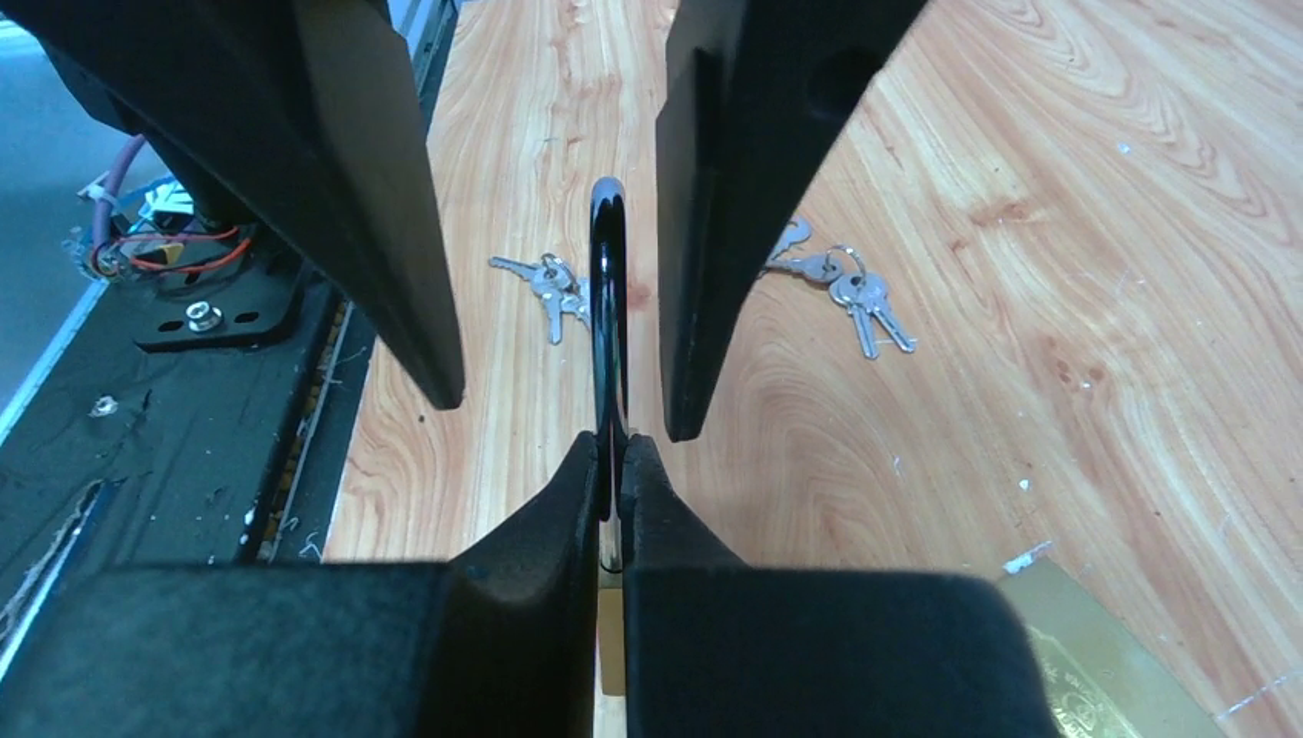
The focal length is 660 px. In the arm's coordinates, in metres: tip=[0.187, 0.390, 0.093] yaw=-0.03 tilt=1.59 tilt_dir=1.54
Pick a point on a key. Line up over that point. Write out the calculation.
Key: pixel (844, 291)
Spot straight below the gripper: (642, 588)
Gap right in the image ≈ 0.084 m
Gap up in the image ≈ 0.118 m
Image right, in the arm's axes = (cos(yaw), sin(yaw)) = (cos(-0.03), sin(-0.03)) = (1.000, -0.030)
Image up, in the arm's axes = (-sin(yaw), cos(yaw)) = (0.030, 1.000)
Move = gap right × image right + gap up × image up = 0.084 × (1.000, -0.030) + 0.118 × (0.030, 1.000) = (0.088, 0.115) m
Goal = tip + move = (0.187, 0.390) + (0.088, 0.115) = (0.275, 0.505) m
Distance to move = √(0.088² + 0.115²) = 0.145 m
Lined up to begin with (within 0.02 m)? 0.145 ≥ 0.02, so no
